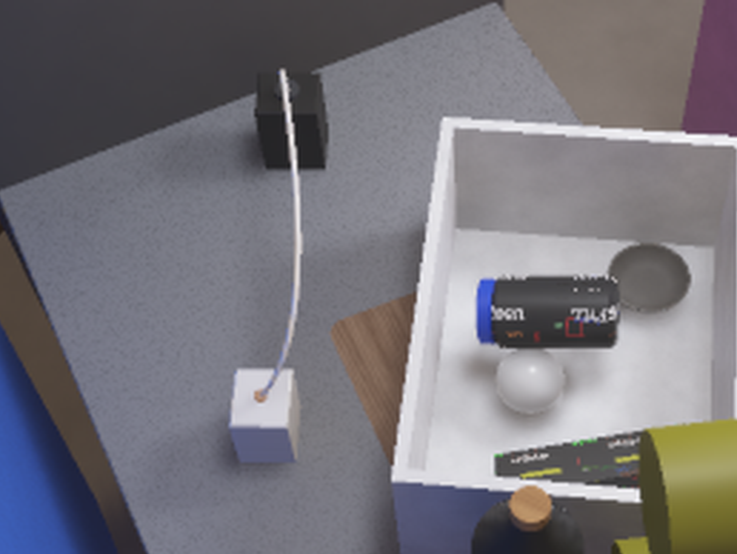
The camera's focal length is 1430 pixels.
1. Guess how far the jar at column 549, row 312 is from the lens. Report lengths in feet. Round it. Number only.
4
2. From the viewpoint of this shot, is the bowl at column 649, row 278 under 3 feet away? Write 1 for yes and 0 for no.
0
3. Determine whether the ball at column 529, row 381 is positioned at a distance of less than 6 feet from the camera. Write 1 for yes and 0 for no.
1
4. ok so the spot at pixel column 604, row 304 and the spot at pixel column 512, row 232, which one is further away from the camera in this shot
spot at pixel column 512, row 232
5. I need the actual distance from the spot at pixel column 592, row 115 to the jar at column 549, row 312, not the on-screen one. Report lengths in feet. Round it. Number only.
4
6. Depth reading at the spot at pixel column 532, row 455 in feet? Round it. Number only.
4
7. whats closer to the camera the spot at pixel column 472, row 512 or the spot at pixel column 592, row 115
spot at pixel column 472, row 512
